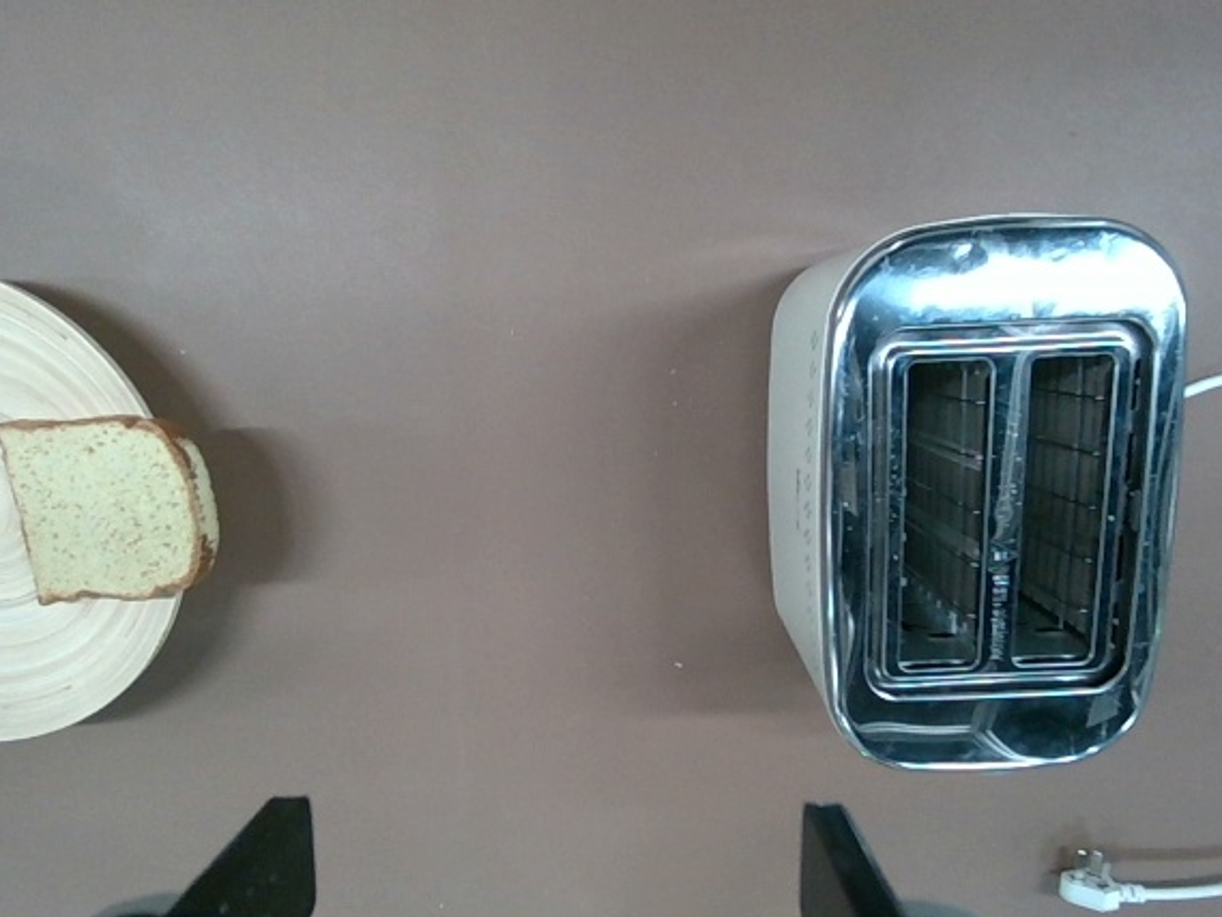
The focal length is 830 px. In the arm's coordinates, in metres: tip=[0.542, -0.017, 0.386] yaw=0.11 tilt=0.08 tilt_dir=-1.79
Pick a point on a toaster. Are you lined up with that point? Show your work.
Toaster: at (973, 398)
Spot straight below the gripper: (613, 495)
Offset right in the picture ~ 0.164 m
Offset up in the picture ~ 0.069 m
Picture right, in the arm's axes = (cos(yaw), sin(yaw)) = (cos(0.11), sin(0.11)) = (0.994, 0.110)
Picture up, in the arm's axes = (-sin(yaw), cos(yaw)) = (-0.110, 0.994)
Move = offset right * picture right + offset up * picture up = 0.164 * (0.994, 0.110) + 0.069 * (-0.110, 0.994) = (0.155, 0.087) m
Target = tip + move = (0.542, -0.017) + (0.155, 0.087) = (0.697, 0.070) m
Length of the move = sqrt(0.155**2 + 0.087**2) = 0.178 m
Lined up (within 0.02 m)? 0.178 >= 0.02, so no
